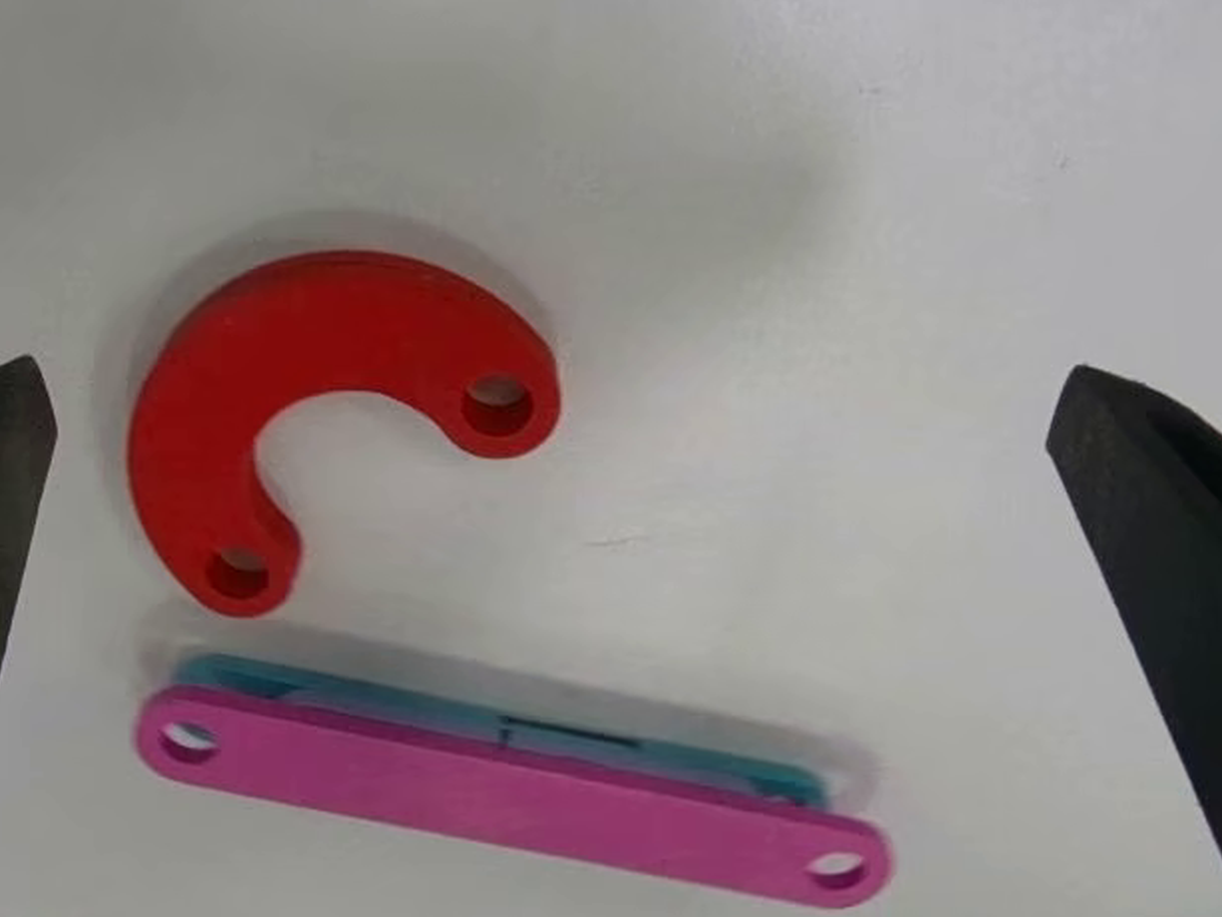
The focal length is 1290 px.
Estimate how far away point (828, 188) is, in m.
0.17
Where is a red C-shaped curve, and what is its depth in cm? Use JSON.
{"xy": [339, 319], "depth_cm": 17.9}
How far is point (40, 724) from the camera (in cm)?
23.2
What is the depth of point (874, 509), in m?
0.20
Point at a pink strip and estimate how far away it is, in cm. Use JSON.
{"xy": [311, 758], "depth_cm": 21.4}
